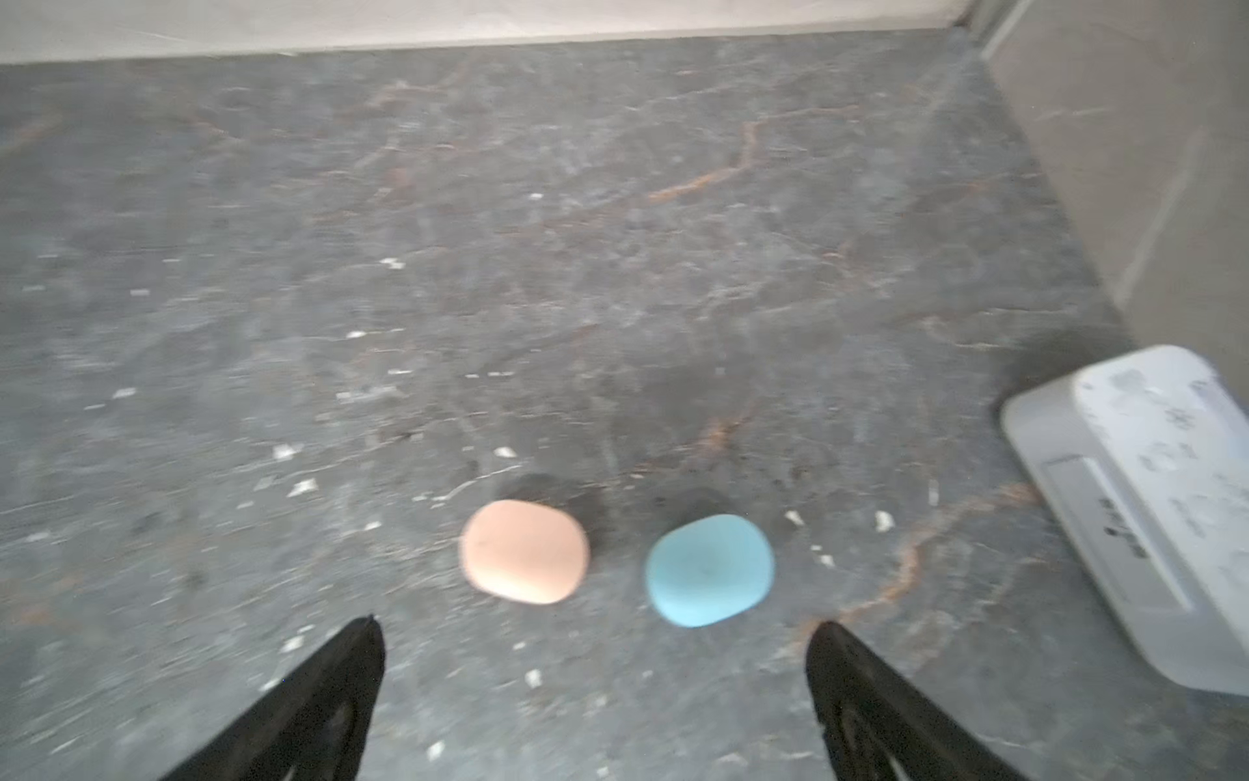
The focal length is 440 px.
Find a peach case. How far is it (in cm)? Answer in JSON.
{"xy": [525, 552], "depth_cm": 20.5}
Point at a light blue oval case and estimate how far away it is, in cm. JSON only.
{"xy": [708, 570], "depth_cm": 20.5}
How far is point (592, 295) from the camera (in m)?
0.28
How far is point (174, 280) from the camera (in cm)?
29.4
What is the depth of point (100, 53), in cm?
38.5
